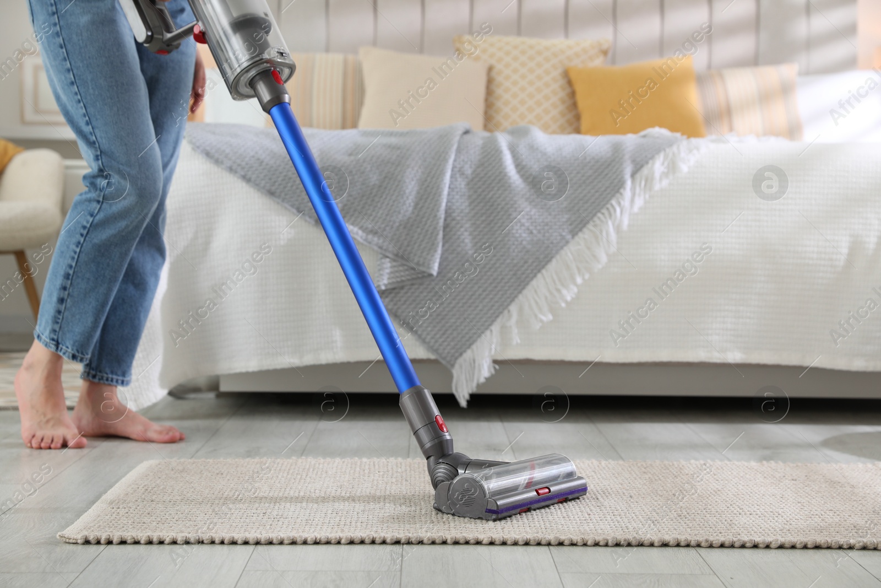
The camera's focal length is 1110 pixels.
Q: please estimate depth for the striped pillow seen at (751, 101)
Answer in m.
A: roughly 3.948 meters
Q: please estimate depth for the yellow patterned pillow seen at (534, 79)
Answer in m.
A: roughly 3.942 meters
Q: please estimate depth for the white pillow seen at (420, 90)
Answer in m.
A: roughly 3.815 meters
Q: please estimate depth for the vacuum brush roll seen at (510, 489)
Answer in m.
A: roughly 2.027 meters
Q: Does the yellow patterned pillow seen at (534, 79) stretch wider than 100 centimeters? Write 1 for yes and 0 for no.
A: 0
